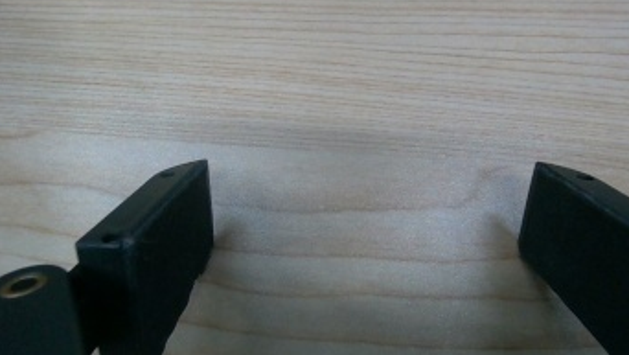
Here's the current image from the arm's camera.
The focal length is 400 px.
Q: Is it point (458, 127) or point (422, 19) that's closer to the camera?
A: point (458, 127)
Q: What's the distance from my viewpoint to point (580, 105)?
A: approx. 119 mm
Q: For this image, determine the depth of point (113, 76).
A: approx. 129 mm
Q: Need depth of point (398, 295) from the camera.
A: approx. 96 mm
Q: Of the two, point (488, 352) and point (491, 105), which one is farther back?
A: point (491, 105)
